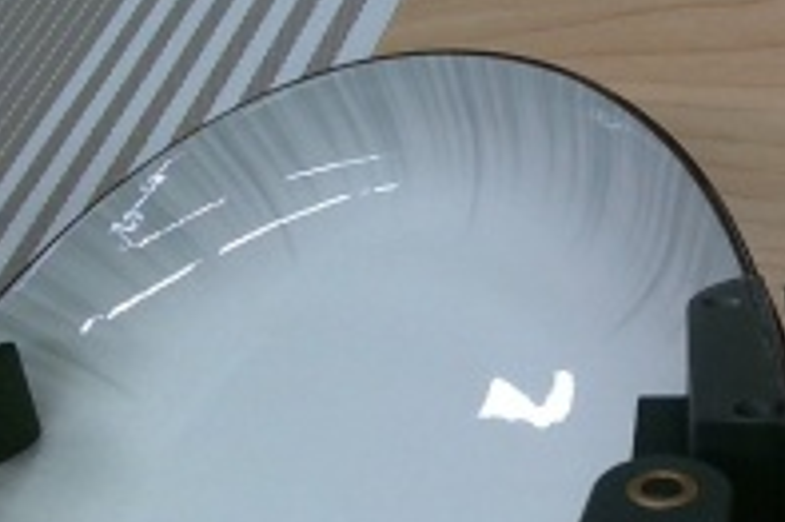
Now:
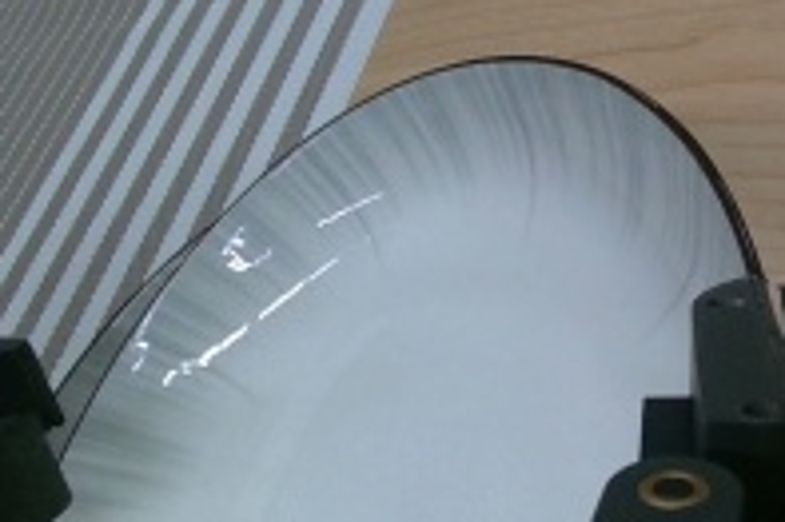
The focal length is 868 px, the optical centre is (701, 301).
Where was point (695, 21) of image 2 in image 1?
out of view
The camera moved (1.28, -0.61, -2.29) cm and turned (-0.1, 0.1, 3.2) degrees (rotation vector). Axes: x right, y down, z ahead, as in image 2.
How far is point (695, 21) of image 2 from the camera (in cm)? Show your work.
In image 1: out of view, so can't triangulate
Depth ≈ 24.3 cm
